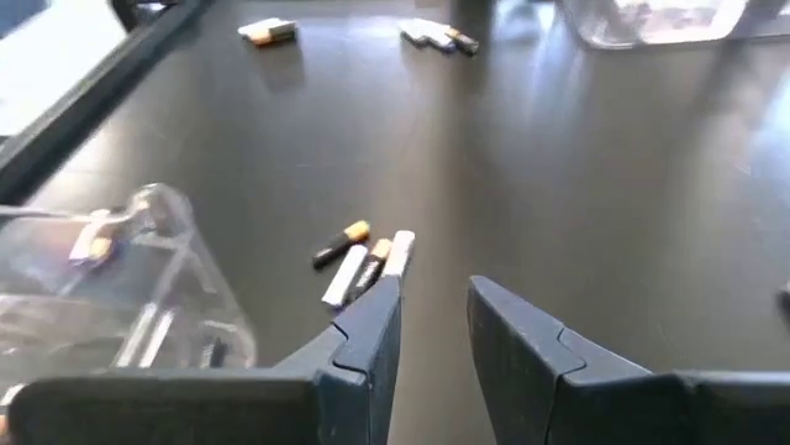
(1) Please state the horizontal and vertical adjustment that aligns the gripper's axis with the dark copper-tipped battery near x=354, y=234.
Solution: left by 4.0 centimetres / down by 4.1 centimetres
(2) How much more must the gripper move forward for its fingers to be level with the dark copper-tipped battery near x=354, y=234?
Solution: 15.4 centimetres
